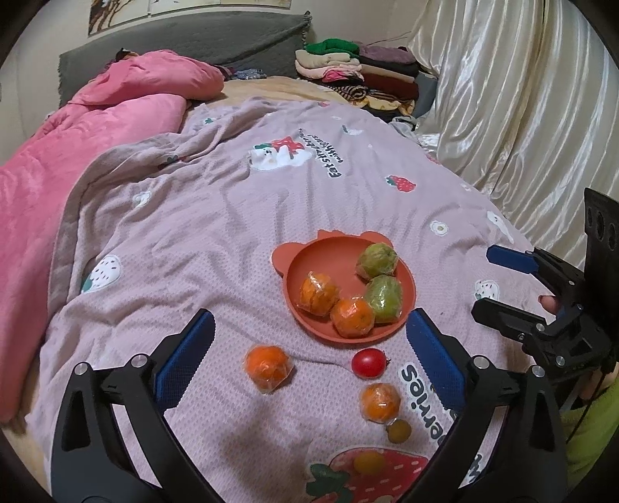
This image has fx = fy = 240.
The spot at x=211, y=127 and the spot at x=461, y=301: which of them is farther from the lens? Answer: spot at x=211, y=127
In this photo, does the spot at x=321, y=320 lie less than 16 centimetres from the point the shot was taken from? Reply YES or NO. Answer: NO.
In terms of distance to the camera, which is greater: the spot at x=158, y=187 or the spot at x=480, y=136? Answer: spot at x=480, y=136
Range to the spot at x=291, y=186, in centimeters? No need to be exact. Just the number. Answer: 37
depth from camera for the spot at x=141, y=244
Give it in centimeters. No need to be exact. Just the number. Answer: 23
